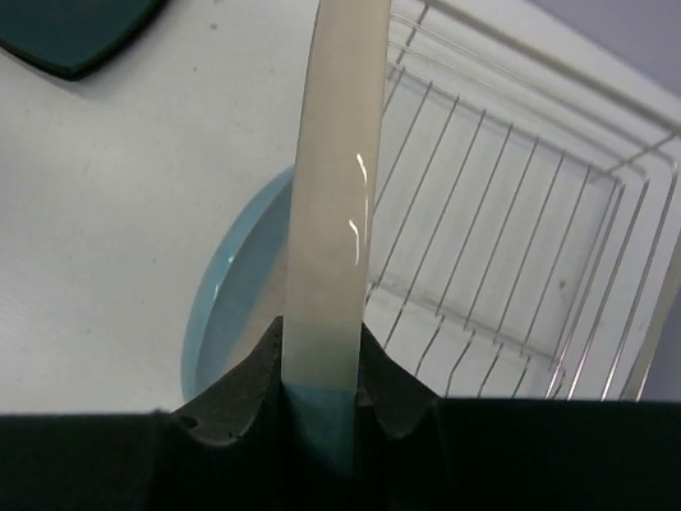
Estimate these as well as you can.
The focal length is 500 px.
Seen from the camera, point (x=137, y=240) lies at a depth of 445 millimetres.
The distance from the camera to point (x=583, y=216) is 510 millimetres.
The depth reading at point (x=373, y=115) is 95 millimetres.
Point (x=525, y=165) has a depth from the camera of 504 millimetres.
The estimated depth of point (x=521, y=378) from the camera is 487 millimetres.
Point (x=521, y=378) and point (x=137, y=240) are 382 millimetres apart.
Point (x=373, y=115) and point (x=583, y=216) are 478 millimetres apart.
